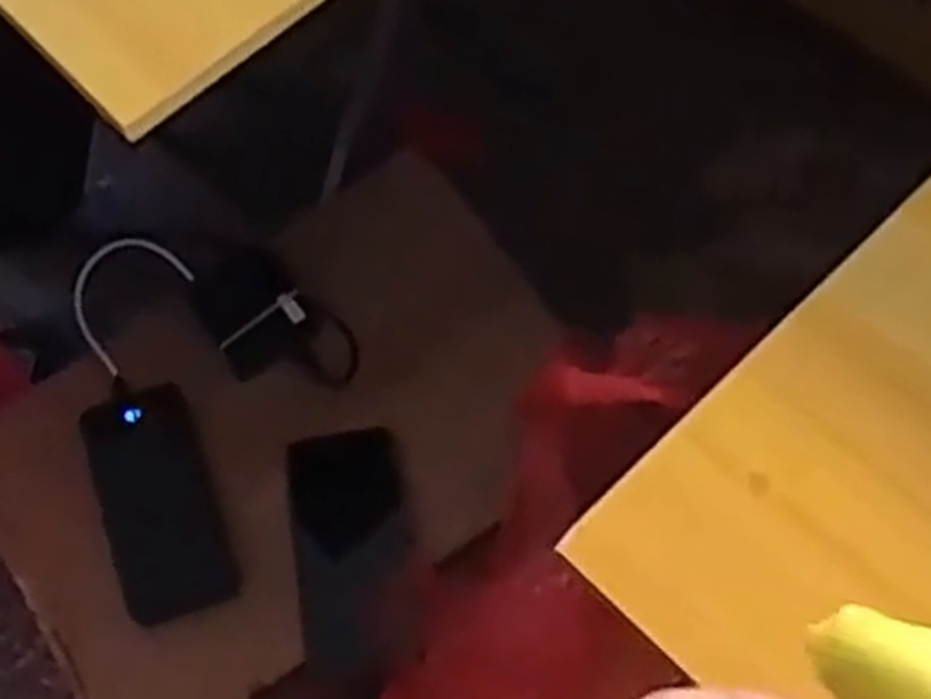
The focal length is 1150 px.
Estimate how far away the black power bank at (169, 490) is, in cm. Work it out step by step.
Opposite edges: (123, 393), (190, 613)
Physical span: about 15.6 cm
Span in the image = sqrt((190 - 123)^2 + (613 - 393)^2) = 230 px
Depth = focal length * physical span / span in the image = 1150 * 15.6 / 230 = 78.0 cm
